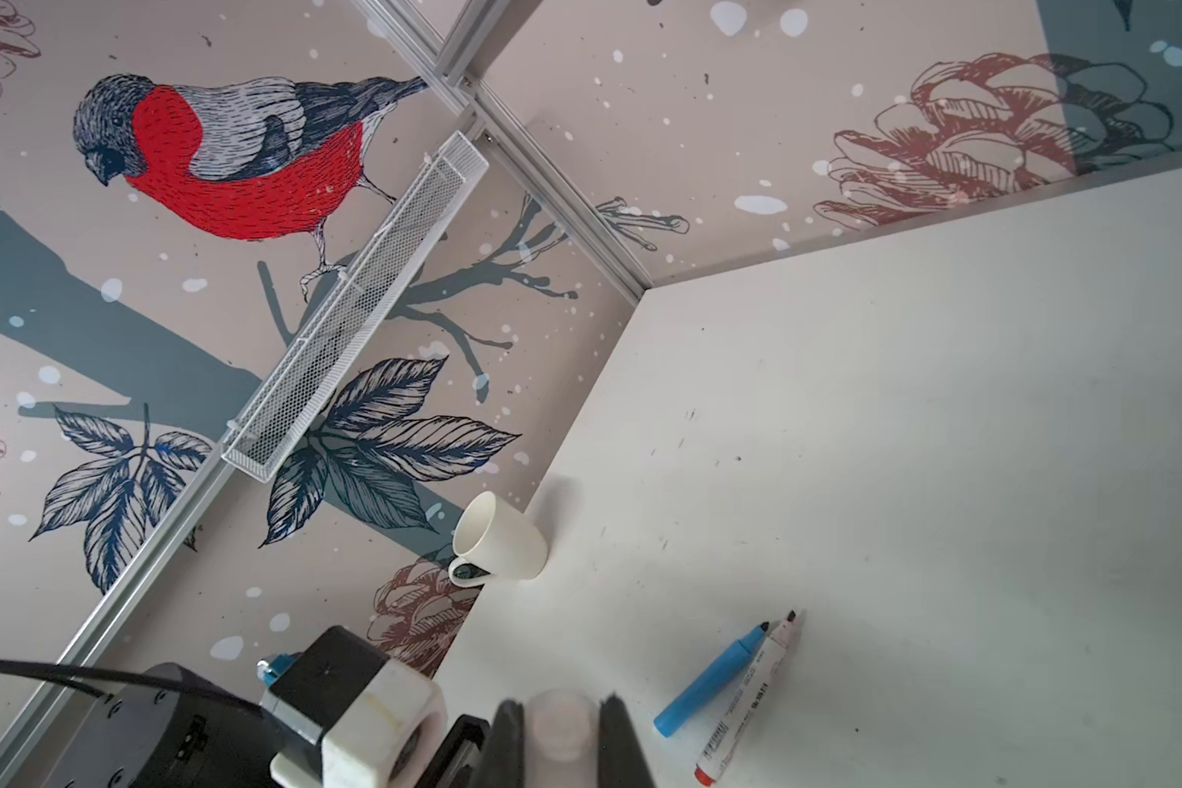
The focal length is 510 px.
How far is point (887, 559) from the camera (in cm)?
36.2
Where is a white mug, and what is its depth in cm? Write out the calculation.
Position in the image: (499, 541)
Endpoints: (453, 543), (538, 530)
Apparent size = √((538 − 453)² + (543 − 530)²) = 86 px
Physical size ≈ 10.7 cm
Distance from the camera = focal length × physical size ÷ apparent size = 510 × 10.7 ÷ 86 = 63.5 cm
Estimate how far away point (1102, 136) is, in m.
0.402
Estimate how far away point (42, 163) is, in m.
0.522
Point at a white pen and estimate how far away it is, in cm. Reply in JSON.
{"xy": [752, 690], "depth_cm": 36.9}
